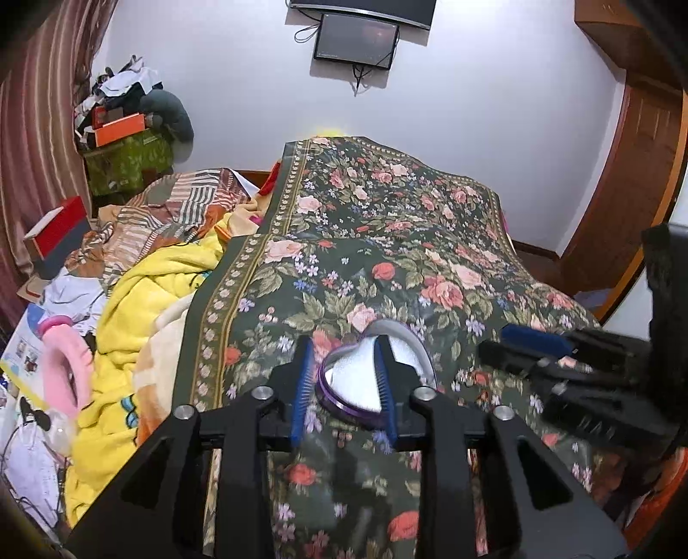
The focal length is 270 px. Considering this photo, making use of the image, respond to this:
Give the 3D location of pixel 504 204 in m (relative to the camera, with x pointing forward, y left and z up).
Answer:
(1.557, -1.112, 0.510)

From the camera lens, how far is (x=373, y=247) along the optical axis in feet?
1.13

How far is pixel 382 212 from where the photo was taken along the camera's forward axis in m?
0.59

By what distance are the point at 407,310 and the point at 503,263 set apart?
1.602ft

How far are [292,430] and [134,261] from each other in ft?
2.04

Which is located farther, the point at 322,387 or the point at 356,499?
the point at 322,387

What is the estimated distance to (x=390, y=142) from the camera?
132.1 cm

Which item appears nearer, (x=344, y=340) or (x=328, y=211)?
(x=344, y=340)

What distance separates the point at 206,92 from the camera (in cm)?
104.4

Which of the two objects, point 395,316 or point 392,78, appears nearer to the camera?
point 395,316

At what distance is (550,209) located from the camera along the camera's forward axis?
1.55 meters

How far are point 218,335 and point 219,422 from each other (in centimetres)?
17.7

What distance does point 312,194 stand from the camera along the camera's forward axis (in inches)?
21.11

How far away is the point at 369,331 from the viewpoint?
0.23 m

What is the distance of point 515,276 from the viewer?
1.785 feet

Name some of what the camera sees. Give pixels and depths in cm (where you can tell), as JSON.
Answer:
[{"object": "wooden door", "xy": [637, 194]}, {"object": "yellow blanket", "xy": [142, 310], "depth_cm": 26.8}]

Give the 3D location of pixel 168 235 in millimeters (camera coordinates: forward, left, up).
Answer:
(577, 464, 109)

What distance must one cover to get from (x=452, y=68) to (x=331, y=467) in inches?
64.19
